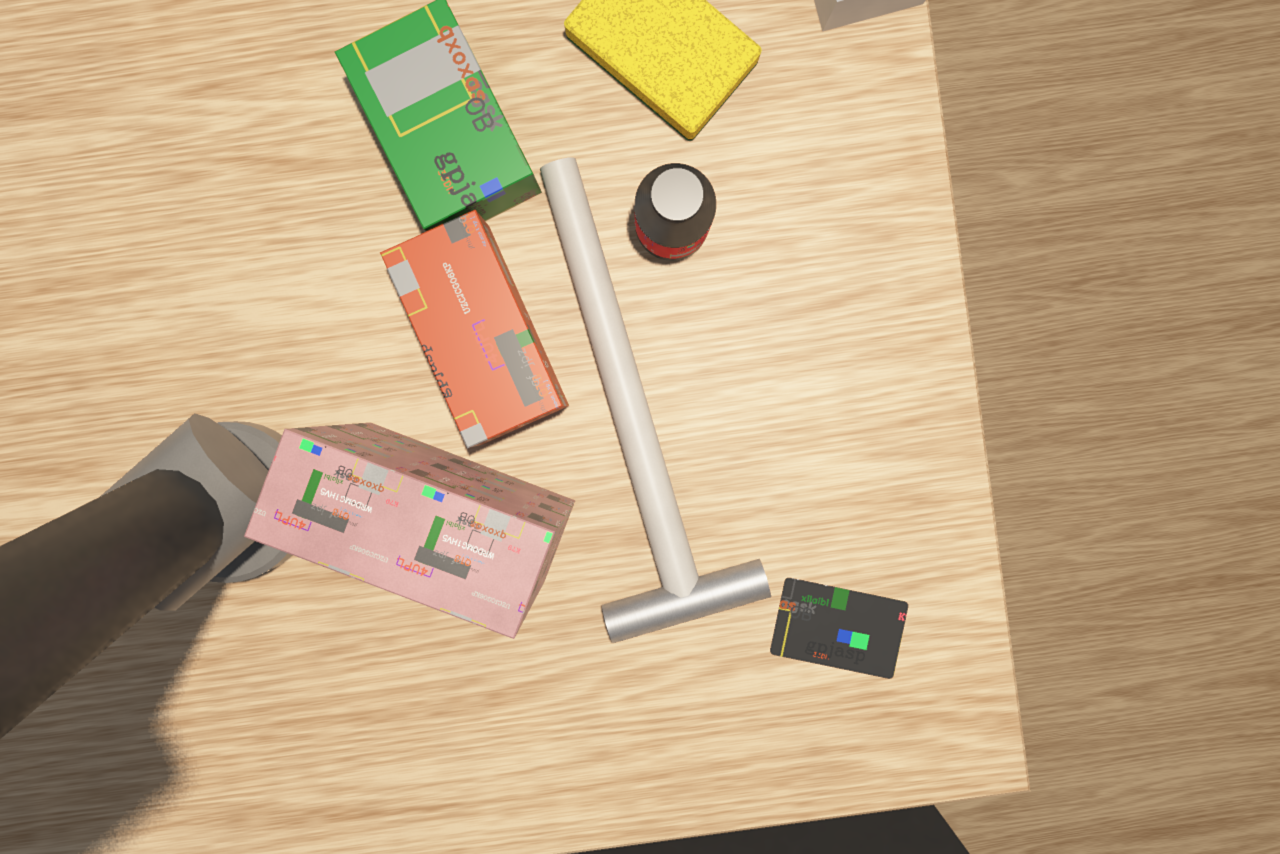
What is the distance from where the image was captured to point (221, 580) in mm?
815

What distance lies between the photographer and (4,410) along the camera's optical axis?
845 mm

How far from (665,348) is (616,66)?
187 mm

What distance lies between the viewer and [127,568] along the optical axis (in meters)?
0.551

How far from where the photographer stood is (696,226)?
2.460ft

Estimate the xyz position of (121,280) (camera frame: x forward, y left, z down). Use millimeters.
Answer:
(844, 350, -99)

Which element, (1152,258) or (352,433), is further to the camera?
(1152,258)

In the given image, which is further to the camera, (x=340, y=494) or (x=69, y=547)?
(x=340, y=494)

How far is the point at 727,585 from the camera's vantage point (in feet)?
2.697

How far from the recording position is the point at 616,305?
82.5 centimetres

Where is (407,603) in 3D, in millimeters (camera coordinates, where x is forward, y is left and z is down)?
(848, 158, 120)

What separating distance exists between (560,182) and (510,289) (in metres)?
0.092

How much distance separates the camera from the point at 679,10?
31.88 inches

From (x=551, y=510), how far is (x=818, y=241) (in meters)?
0.270

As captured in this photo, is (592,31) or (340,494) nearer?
(340,494)

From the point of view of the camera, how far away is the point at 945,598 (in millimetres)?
848

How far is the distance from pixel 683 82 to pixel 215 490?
0.388 metres

